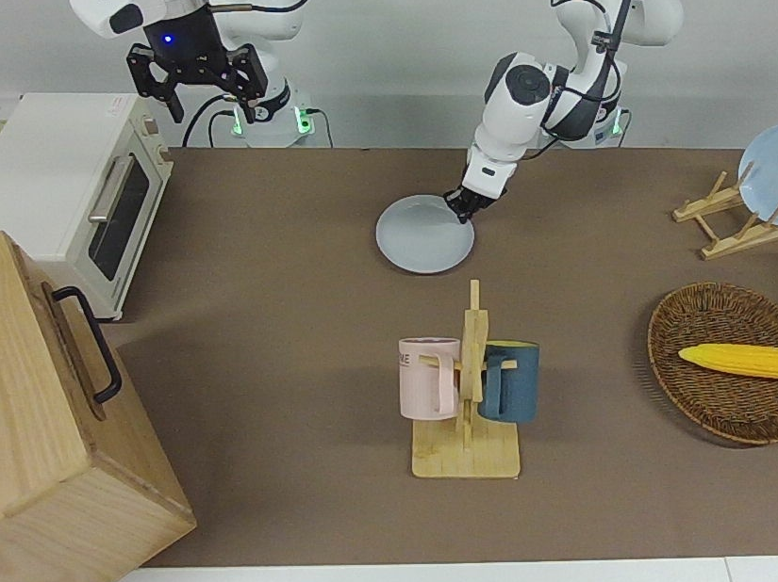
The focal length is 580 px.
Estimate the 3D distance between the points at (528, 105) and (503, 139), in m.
0.071
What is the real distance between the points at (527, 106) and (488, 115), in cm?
7.1
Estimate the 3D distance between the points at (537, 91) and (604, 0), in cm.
18.4
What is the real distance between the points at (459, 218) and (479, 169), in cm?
20.2
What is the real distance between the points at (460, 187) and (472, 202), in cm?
3.6
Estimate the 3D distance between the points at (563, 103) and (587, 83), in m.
0.048
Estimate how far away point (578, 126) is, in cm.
92.7
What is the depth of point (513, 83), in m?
0.841
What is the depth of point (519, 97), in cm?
83.7
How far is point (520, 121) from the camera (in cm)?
85.7
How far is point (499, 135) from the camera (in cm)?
88.7
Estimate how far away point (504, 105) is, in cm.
84.9
